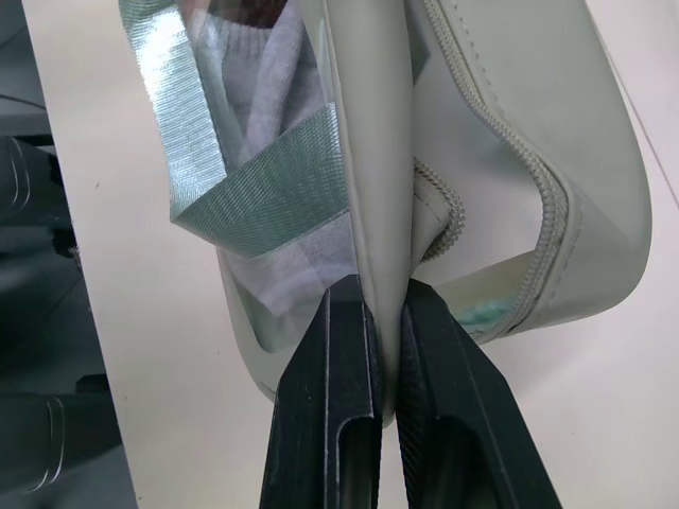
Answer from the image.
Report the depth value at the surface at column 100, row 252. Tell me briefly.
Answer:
Depth: 216 millimeters.
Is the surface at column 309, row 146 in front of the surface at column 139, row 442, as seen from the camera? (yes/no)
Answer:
Yes
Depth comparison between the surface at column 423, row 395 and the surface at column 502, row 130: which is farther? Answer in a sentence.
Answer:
The farther one is the surface at column 502, row 130.
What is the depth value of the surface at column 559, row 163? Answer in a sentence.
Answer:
It's about 90 millimeters away.
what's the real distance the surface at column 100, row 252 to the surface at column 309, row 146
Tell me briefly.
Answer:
About 173 millimeters.
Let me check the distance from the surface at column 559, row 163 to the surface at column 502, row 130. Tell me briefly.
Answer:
Estimated: 15 millimeters.
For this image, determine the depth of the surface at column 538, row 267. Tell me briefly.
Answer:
Close to 86 millimeters.
